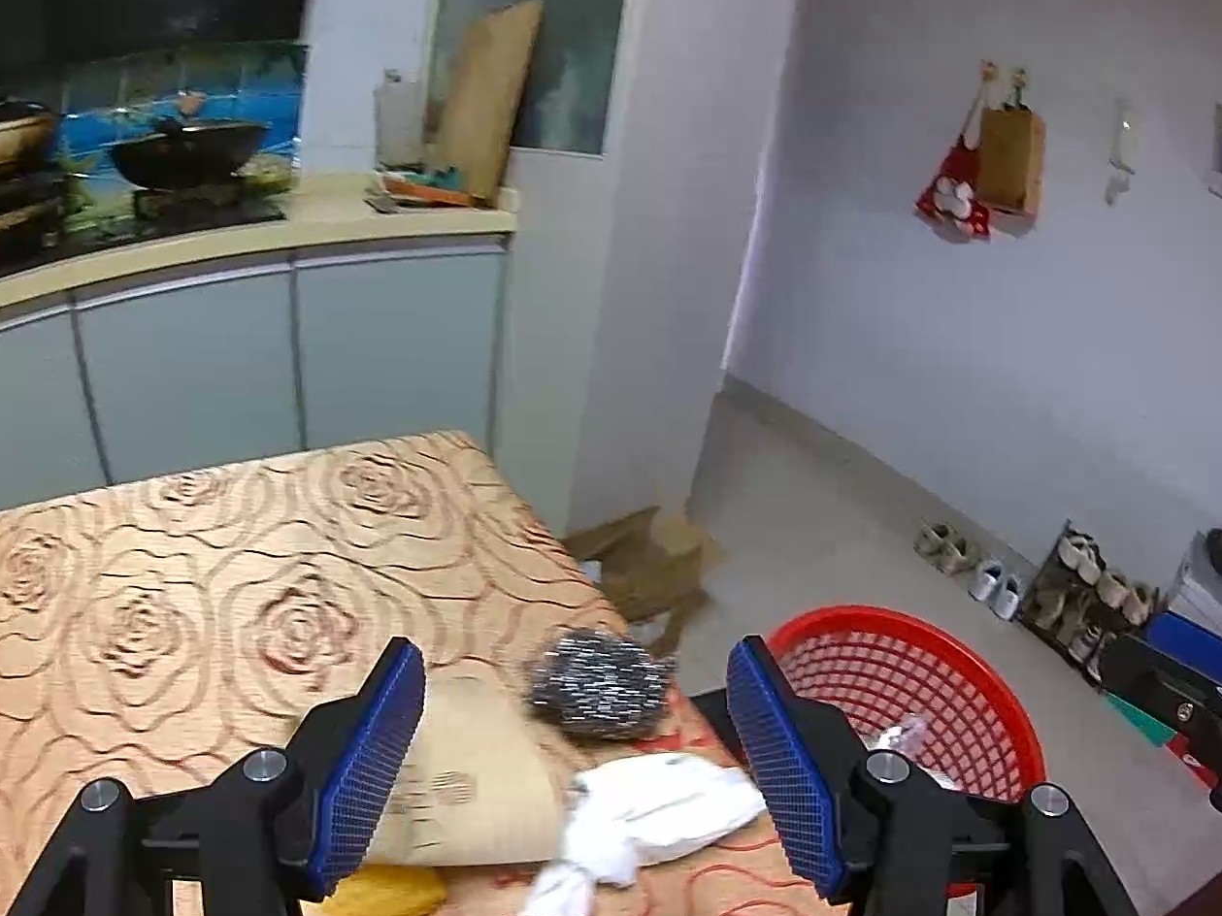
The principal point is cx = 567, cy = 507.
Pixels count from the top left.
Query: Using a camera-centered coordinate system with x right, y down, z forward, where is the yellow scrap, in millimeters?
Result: (-65, 139, 167)
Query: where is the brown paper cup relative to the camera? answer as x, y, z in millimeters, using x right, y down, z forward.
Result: (-36, 98, 185)
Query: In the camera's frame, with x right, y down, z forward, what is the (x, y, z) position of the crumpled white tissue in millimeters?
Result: (30, 117, 202)
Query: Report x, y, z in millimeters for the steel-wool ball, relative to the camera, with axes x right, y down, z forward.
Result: (12, 80, 237)
